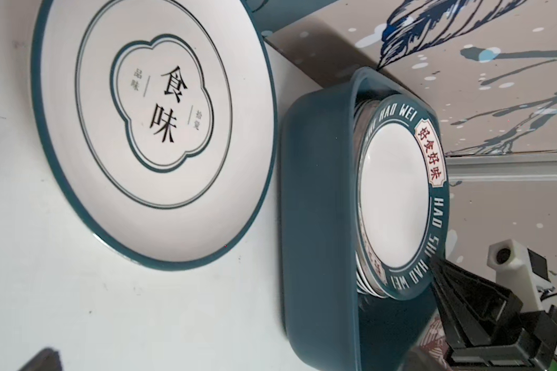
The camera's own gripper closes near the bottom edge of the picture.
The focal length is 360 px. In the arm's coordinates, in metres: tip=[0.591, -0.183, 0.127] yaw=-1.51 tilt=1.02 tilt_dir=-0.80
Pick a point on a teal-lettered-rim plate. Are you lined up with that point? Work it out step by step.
Teal-lettered-rim plate: pixel (152, 76)
Going straight down, the gripper lands at: (42, 305)
Error right in the picture ~ 0.050 m
Error up in the picture ~ 0.110 m
Picture right, in the arm's axes = (cos(yaw), sin(yaw)) = (cos(-1.51), sin(-1.51)) = (0.061, -0.998)
Picture up, in the arm's axes = (-sin(yaw), cos(yaw)) = (0.998, 0.061)
Move = error right * picture right + error up * picture up = 0.050 * (0.061, -0.998) + 0.110 * (0.998, 0.061) = (0.113, -0.043) m
Goal = tip + move = (0.591, -0.183) + (0.113, -0.043) = (0.704, -0.226) m
Distance to move = sqrt(0.113**2 + (-0.043)**2) = 0.121 m
Lined up (within 0.02 m)? 0.121 >= 0.02, so no
